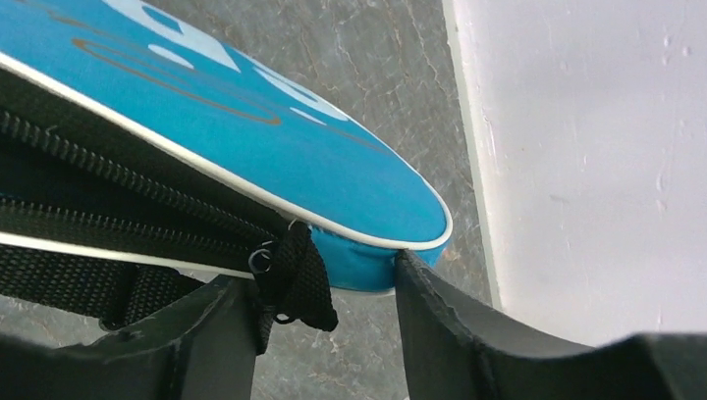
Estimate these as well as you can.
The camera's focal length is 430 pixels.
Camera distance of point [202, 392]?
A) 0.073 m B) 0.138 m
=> A)
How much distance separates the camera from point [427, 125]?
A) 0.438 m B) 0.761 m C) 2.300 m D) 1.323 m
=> A)
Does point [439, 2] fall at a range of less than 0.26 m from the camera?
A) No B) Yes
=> A)
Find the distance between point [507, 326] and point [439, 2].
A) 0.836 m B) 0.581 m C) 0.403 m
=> C)
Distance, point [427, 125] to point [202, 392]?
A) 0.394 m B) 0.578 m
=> A)
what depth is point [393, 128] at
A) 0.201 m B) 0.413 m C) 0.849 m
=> B)
